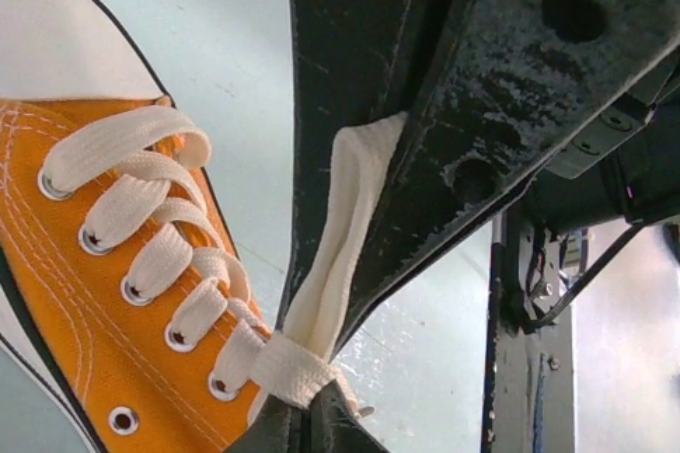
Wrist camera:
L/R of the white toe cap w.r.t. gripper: left
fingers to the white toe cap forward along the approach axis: 0.074 metres
